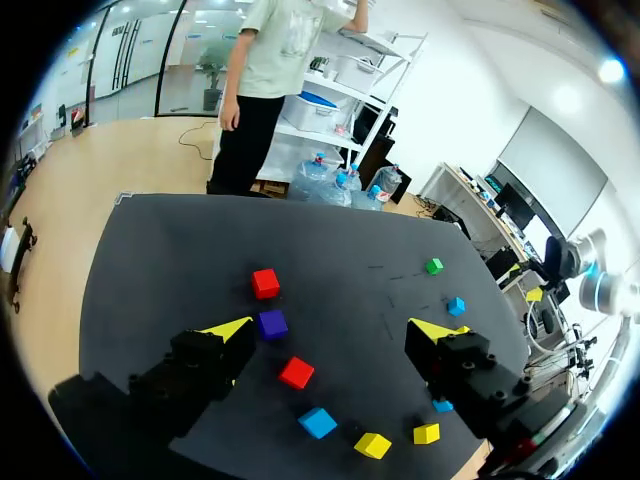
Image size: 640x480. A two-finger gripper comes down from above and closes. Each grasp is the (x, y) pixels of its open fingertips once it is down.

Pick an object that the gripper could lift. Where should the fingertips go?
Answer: [[275, 362], [310, 384]]

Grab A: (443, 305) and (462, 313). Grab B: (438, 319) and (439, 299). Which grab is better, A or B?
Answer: A

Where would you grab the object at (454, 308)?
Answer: [[450, 297], [451, 317]]

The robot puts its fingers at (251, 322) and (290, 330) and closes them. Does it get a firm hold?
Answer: Yes

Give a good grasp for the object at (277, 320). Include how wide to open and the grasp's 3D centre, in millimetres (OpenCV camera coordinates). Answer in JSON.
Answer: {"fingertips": [[251, 331], [288, 324]], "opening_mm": 52, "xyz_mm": [-78, 110, 254]}

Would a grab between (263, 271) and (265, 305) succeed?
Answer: Yes

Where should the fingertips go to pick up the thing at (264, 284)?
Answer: [[242, 294], [283, 281]]

